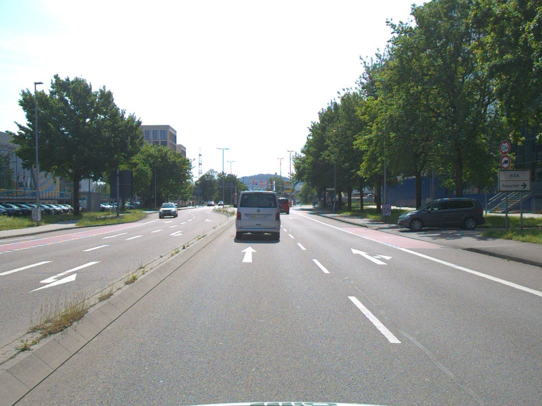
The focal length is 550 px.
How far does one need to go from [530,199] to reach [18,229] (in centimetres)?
4606

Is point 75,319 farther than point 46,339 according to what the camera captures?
Yes

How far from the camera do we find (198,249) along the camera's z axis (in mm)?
16975

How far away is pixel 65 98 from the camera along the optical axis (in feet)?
191

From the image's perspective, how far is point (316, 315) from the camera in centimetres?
755

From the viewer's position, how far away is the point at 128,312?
757 centimetres

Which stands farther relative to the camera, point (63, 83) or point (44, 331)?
point (63, 83)

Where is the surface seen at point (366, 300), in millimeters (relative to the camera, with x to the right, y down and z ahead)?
(1513, 1489, 8728)

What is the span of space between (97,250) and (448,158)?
29.0 meters

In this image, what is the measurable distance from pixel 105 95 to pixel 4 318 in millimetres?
52340

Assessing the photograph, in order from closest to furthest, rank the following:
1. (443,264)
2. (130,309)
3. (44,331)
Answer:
1. (44,331)
2. (130,309)
3. (443,264)

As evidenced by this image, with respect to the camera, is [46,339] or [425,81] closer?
[46,339]

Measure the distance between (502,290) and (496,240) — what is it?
12644 mm

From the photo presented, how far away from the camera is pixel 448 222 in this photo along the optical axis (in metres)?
29.9

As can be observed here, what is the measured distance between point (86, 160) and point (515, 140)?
40.8 meters

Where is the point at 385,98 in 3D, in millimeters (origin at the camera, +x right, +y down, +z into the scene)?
(8748, -7586, 41906)

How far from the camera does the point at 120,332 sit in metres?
6.50

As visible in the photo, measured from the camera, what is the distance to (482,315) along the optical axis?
7645mm

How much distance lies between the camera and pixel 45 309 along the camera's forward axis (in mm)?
7864

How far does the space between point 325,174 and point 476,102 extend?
138 ft

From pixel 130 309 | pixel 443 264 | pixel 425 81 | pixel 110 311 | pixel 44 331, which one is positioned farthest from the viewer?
pixel 425 81

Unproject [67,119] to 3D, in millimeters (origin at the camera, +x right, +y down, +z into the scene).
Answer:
(-20130, -7843, 53800)

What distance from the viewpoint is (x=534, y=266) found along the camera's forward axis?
46.1ft
